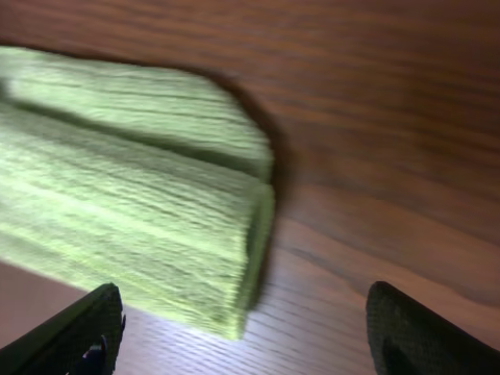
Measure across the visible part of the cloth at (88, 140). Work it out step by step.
Real span ≈ 12.9 cm
Opposite edges: (52, 277), (109, 62)
Span in pixels = √((109 - 52)² + (277 - 62)²) = 222 px
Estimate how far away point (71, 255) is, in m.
0.191
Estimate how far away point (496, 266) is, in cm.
13.6
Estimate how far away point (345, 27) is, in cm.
14.4
